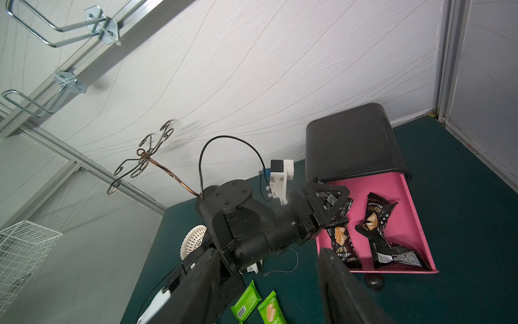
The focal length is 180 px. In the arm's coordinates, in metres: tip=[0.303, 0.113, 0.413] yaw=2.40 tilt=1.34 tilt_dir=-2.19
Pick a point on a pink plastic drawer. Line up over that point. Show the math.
Pink plastic drawer: pixel (403, 232)
Spot straight below the gripper: below the picture
Gap right in the picture ≈ 0.128 m
Gap up in the picture ≈ 0.124 m
Picture right, in the arm's axes = (cos(yaw), sin(yaw)) = (cos(2.40), sin(2.40)) = (-0.737, 0.675)
Picture up, in the arm's axes = (-sin(yaw), cos(yaw)) = (-0.675, -0.737)
Move = gap right · picture right + gap up · picture up = 0.128 · (-0.737, 0.675) + 0.124 · (-0.675, -0.737) = (-0.178, -0.005) m
Goal = tip + move = (0.303, 0.113) + (-0.178, -0.005) = (0.125, 0.108) m
Length of the move = √((-0.178)² + (-0.005)²) = 0.178 m
Lined up before moving (within 0.02 m)? 0.178 ≥ 0.02, so no
